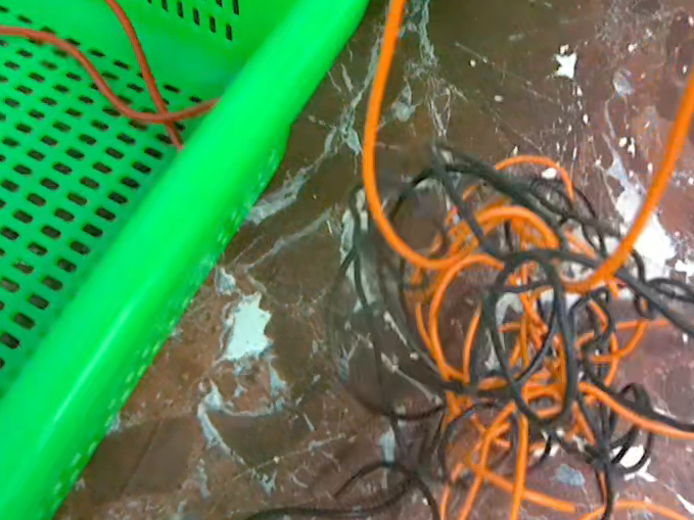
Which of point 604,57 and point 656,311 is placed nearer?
point 656,311

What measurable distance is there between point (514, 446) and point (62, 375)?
136 millimetres

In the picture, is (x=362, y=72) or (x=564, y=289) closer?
(x=564, y=289)

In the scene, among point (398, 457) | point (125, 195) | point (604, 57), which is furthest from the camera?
point (604, 57)

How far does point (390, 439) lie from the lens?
0.212 m

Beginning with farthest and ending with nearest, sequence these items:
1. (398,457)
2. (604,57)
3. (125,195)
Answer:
(604,57), (125,195), (398,457)

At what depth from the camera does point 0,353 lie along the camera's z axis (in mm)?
222

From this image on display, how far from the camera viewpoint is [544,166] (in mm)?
248

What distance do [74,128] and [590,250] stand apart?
0.189m

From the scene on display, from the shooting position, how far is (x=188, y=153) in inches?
5.45

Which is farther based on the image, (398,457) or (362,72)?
(362,72)

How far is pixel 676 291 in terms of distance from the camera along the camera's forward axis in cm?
22.5

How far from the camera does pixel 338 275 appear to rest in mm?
234

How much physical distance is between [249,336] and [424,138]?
9.3 cm

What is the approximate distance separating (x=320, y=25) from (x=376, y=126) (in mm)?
90

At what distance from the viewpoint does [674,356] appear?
0.714 feet

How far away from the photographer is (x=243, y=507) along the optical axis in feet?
0.679

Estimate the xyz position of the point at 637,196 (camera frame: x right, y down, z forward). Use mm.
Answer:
(106, -22, 241)

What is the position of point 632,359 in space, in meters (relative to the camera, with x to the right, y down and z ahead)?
(0.092, 0.029, 0.218)

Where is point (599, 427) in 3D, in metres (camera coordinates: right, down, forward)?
(0.078, 0.047, 0.210)

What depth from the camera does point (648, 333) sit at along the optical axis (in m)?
0.221

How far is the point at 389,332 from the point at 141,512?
8.7 centimetres
